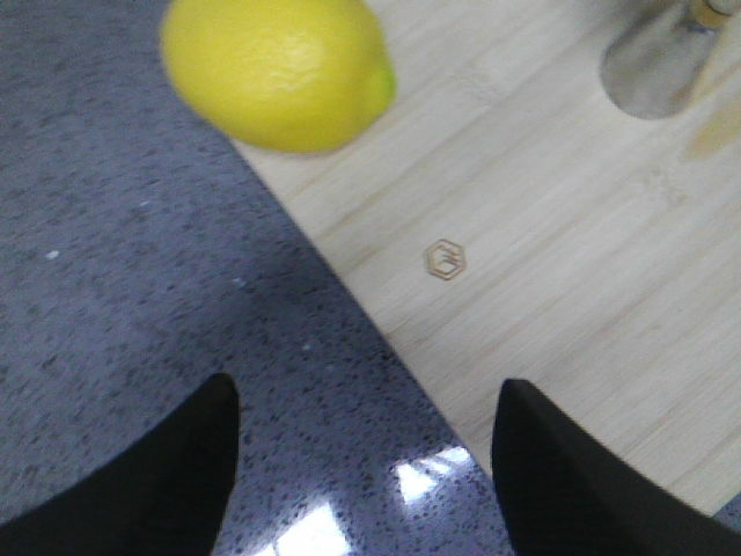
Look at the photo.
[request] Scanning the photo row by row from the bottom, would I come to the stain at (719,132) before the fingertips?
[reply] No.
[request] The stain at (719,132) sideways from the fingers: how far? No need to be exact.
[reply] 15 cm to the right.
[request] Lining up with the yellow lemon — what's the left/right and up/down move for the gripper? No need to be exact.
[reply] 3 cm to the left / 6 cm up.
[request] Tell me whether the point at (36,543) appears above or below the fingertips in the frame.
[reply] Below.
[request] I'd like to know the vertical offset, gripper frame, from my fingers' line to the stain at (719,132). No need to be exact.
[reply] 3 cm up.
